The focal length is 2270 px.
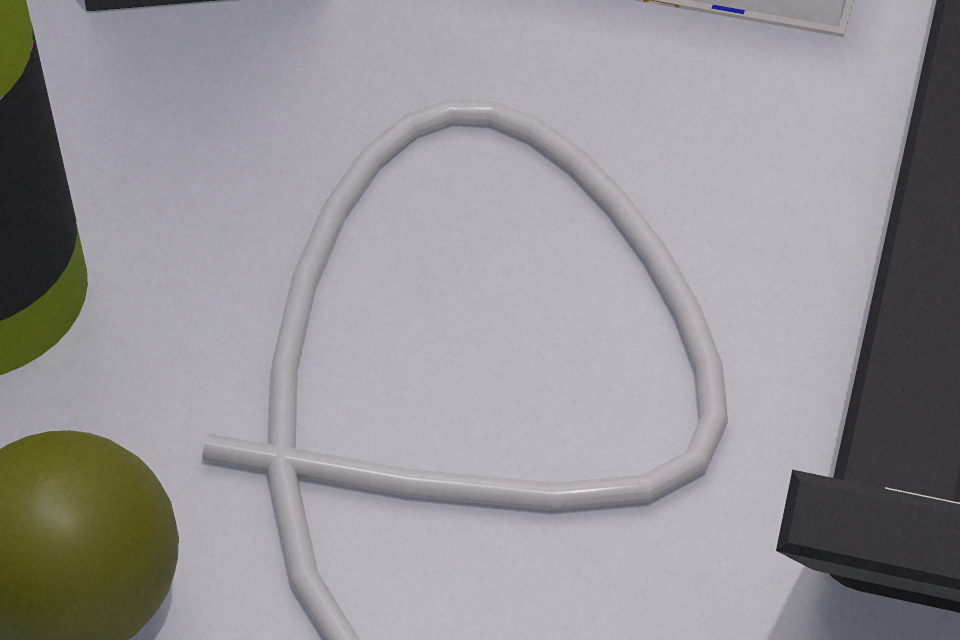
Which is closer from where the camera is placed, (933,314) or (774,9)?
(933,314)

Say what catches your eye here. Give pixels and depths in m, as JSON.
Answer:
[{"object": "ball", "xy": [81, 539], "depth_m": 0.373}]

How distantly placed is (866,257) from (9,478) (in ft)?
0.59

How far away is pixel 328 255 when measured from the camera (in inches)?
18.04

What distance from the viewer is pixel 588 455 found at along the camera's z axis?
0.43 meters

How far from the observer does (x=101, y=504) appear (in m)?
0.38

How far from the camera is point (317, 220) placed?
18.17 inches

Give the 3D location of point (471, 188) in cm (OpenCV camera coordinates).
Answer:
(-0.2, -2.7, 47.3)

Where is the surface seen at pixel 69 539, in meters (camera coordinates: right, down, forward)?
(-0.068, 0.036, 0.373)

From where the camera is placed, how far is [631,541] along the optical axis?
41.5 centimetres

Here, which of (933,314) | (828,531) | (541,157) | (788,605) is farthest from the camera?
(541,157)

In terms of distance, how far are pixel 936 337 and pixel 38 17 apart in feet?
0.70

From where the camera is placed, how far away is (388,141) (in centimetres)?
47.5

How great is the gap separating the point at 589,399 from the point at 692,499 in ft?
0.10

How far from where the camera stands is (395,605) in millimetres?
407

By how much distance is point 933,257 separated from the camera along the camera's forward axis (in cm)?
44.2

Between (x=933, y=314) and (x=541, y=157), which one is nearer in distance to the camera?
(x=933, y=314)

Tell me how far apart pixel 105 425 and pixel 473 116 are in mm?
106
